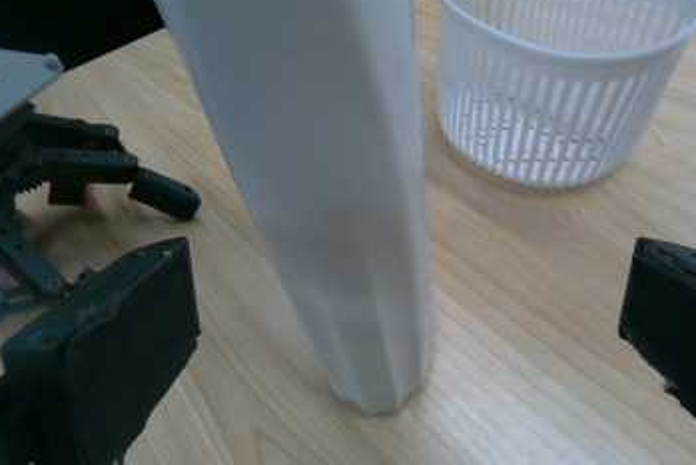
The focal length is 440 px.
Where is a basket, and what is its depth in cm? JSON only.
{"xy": [519, 74], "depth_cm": 20.2}
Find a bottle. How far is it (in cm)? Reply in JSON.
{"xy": [300, 52], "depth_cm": 7.6}
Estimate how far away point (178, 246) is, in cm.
8.0
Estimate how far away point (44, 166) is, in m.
0.23
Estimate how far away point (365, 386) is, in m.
0.17
